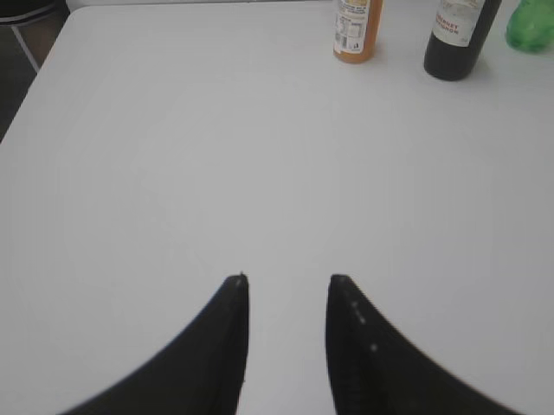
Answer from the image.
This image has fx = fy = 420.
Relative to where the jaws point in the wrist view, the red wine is 0.087 m up.
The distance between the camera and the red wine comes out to 0.451 m.
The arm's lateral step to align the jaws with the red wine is 0.188 m right.
